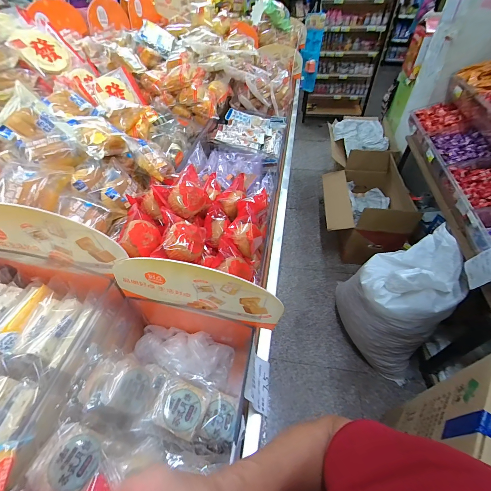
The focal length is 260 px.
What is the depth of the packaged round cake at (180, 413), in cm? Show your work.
Endpoints: (191, 384), (168, 431)
Actual size ≈ 8.3 cm
Size in pixels = √((191 - 168)² + (431 - 384)²) = 52 px
Depth = focal length × actual size / size in pixels = 260 × 8.3 / 52 = 41.5 cm
